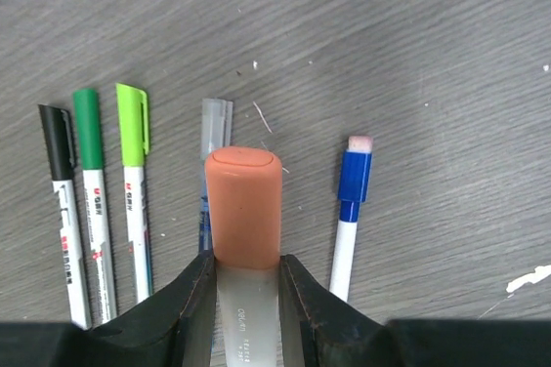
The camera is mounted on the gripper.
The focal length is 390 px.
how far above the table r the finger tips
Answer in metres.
0.054
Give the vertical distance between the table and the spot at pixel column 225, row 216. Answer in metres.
0.080
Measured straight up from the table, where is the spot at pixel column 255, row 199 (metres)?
0.082
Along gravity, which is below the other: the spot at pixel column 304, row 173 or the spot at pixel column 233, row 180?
spot at pixel column 304, row 173
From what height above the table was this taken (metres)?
0.191
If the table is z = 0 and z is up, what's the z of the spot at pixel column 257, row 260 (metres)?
0.072
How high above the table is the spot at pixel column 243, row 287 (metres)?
0.067
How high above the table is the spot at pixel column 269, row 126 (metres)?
0.000
